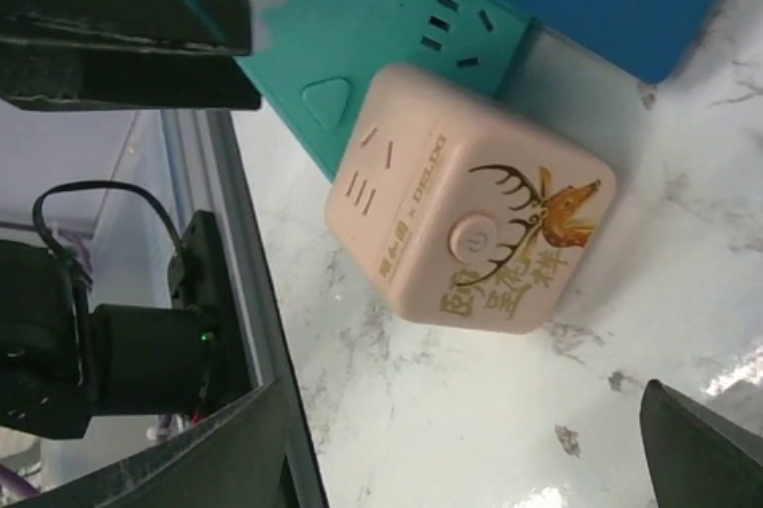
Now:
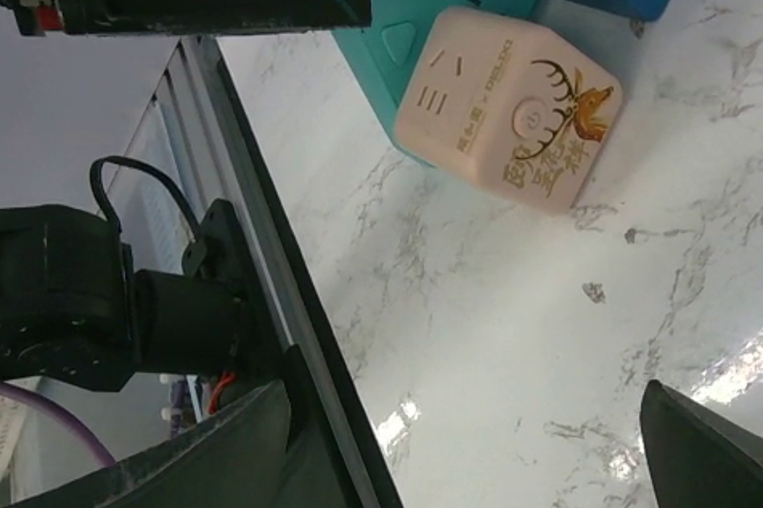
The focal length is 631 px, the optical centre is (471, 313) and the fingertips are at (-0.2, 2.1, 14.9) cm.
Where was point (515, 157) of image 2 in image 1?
[456, 283]
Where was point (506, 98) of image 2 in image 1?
[437, 216]
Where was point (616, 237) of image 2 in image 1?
[598, 377]
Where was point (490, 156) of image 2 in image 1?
[419, 287]
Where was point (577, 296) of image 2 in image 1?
[549, 438]
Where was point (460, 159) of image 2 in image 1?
[383, 285]
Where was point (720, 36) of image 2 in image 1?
[755, 129]
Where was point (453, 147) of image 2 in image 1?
[376, 268]
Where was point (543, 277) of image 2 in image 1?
[512, 400]
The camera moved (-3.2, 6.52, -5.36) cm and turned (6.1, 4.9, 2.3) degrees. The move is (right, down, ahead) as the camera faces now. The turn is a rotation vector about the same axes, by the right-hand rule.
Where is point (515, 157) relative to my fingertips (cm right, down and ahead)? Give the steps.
Match in image 1: (456, 283)
Lens distortion: small
With the camera's turn undone = (456, 283) rotated by (-6.1, -4.9, -2.3) degrees = (402, 352)
Shift in y = 352 - 157 = 195 px
Pixels from centre = 352 - 313 = 39 px
Depth = (focal length * move down - pixels from centre * move ahead) / shift = (631 * 6.52 - 39 * (-5.36)) / 195 = (4114.12 - (-209.04)) / 195 = 4323.16 / 195 = 22.2 cm
Right of the camera = (x - centre x) * depth / focal length = (515 - 471) * 22.2 / 631 = 1.5 cm
Down from the camera = (y - centre y) * depth / focal length = (157 - 313) * 22.2 / 631 = -5.5 cm
From the fingertips = (right, down, depth) - fingertips = (1.5, -5.5, 22.2) - (-0.2, 2.1, 14.9) = (1.7, -7.6, 7.3) cm
Between the fingers? no
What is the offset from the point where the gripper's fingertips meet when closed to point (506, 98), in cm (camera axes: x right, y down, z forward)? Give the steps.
Match in image 1: (437, 216)
Lens distortion: small
With the camera's turn undone = (437, 216) rotated by (-6.1, -4.9, -2.3) degrees = (381, 286)
Shift in y = 286 - 98 = 188 px
Pixels from centre = 286 - 313 = -27 px
Depth = (focal length * move down - pixels from centre * move ahead) / shift = (631 * 6.52 - (-27) * (-5.36)) / 188 = (4114.12 - 144.72) / 188 = 3969.4 / 188 = 21.1 cm
Right of the camera = (x - centre x) * depth / focal length = (506 - 471) * 21.1 / 631 = 1.2 cm
Down from the camera = (y - centre y) * depth / focal length = (98 - 313) * 21.1 / 631 = -7.2 cm
From the fingertips = (right, down, depth) - fingertips = (1.2, -7.2, 21.1) - (-0.2, 2.1, 14.9) = (1.4, -9.3, 6.2) cm
Between the fingers? no
